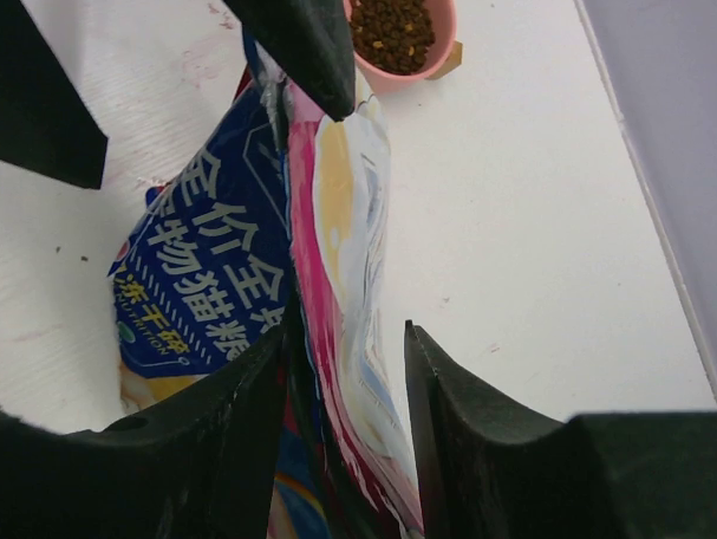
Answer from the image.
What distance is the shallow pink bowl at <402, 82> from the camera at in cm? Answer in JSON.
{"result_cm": 40}
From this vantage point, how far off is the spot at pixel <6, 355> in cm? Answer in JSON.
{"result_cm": 32}
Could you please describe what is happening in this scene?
Dark gripper fingers surround a crumpled, mostly blue and white bag with Chinese writing on it, standing on a pale surface. Near the top of the view, a pink container holds small brown pellets. A plain greyish area runs along the right side.
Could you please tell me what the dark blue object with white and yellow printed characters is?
A bag of cat food
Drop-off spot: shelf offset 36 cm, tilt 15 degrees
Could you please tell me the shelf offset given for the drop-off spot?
36 cm
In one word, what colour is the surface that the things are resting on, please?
White
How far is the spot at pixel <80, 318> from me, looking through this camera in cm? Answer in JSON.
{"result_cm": 34}
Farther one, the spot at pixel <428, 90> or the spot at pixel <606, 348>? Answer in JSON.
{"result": "spot at pixel <606, 348>"}
